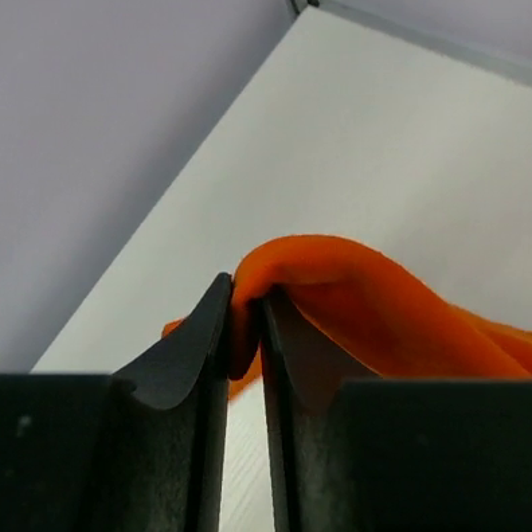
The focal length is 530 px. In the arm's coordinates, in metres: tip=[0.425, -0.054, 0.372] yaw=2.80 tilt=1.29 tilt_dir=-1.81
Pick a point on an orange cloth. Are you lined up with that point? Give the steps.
Orange cloth: at (356, 296)
Spot straight below the gripper: (384, 394)
Error right in the image ≈ 0.029 m (as if seen from straight overhead; perspective puts the point's pixel left of the landing spot)
Error up in the image ≈ 0.001 m
Image right, in the arm's axes = (cos(yaw), sin(yaw)) = (cos(2.80), sin(2.80)) = (-0.942, 0.335)
Image up, in the arm's axes = (-sin(yaw), cos(yaw)) = (-0.335, -0.942)
Move = error right × image right + error up × image up = 0.029 × (-0.942, 0.335) + 0.001 × (-0.335, -0.942) = (-0.028, 0.009) m
New position = tip + move = (0.425, -0.054) + (-0.028, 0.009) = (0.397, -0.045) m
Distance to move = √((-0.028)² + 0.009²) = 0.029 m
Lined up (within 0.02 m)? 0.029 ≥ 0.02, so no
